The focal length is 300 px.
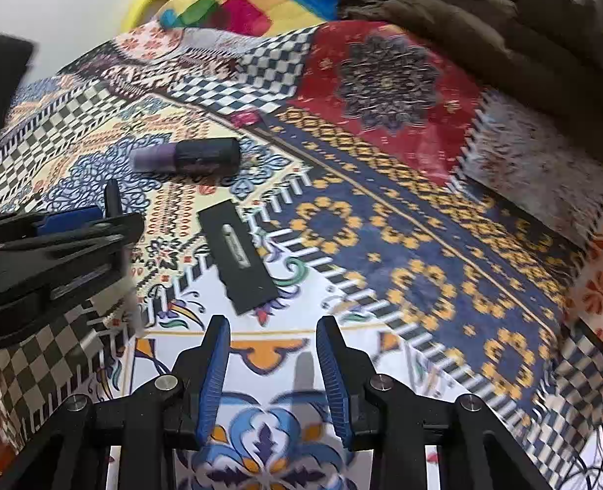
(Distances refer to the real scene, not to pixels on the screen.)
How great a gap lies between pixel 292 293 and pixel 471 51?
0.28 m

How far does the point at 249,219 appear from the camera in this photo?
0.19 metres

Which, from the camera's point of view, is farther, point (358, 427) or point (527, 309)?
point (527, 309)

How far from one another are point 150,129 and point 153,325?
0.19 m

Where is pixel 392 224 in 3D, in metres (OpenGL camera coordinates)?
(0.059, 0.014, -0.191)

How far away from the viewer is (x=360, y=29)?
27.7 centimetres

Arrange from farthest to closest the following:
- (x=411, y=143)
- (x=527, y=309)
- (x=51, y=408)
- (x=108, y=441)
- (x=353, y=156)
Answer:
(x=411, y=143) → (x=353, y=156) → (x=527, y=309) → (x=51, y=408) → (x=108, y=441)

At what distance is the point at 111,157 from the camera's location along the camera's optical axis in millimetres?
230

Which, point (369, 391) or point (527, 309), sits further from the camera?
point (527, 309)

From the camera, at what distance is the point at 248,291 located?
0.16 metres

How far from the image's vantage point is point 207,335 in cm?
10.0

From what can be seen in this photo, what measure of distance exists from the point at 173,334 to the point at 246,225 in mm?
80

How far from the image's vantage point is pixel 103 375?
0.13m

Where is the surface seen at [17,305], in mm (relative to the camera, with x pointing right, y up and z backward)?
(-80, -17, -57)

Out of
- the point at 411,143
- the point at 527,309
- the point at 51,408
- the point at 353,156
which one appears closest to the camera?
the point at 51,408

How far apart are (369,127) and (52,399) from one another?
0.35 metres

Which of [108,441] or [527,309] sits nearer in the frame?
[108,441]

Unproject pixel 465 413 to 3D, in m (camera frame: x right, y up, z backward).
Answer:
(0.046, -0.044, -0.064)

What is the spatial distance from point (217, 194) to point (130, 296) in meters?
0.09

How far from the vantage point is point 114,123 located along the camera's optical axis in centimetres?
26.4

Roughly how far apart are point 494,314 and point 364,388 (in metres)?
0.13

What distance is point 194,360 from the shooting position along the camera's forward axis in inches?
3.37

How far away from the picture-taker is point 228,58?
378 mm
